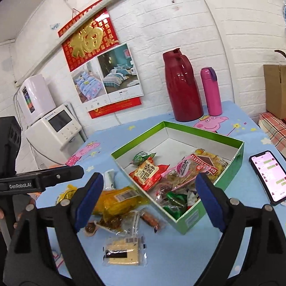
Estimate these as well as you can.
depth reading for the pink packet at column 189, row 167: 9.3 inches
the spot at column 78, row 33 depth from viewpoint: 20.2 inches
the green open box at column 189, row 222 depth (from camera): 7.2 inches
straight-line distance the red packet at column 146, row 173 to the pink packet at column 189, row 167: 4.3 inches
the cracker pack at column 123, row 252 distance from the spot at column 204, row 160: 10.0 inches
